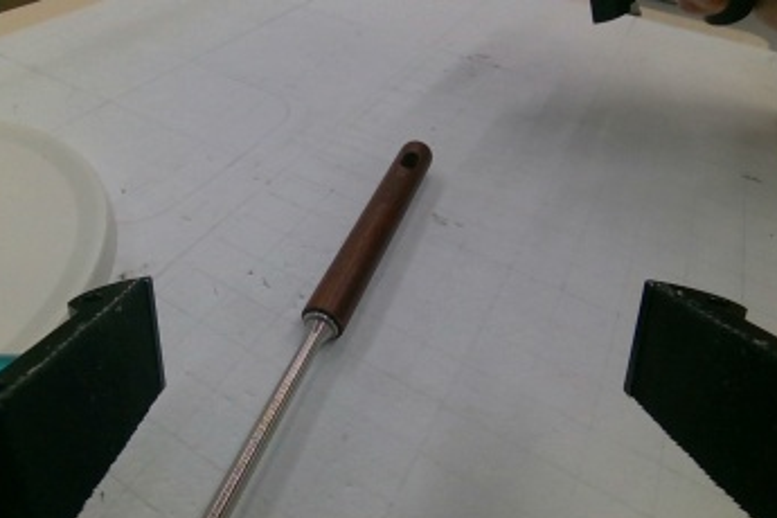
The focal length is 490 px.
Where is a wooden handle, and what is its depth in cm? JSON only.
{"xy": [336, 298], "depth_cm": 18.6}
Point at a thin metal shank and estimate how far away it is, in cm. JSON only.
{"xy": [323, 332], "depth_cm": 18.2}
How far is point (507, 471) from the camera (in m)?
0.160
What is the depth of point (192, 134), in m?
0.279
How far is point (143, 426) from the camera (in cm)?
16.0
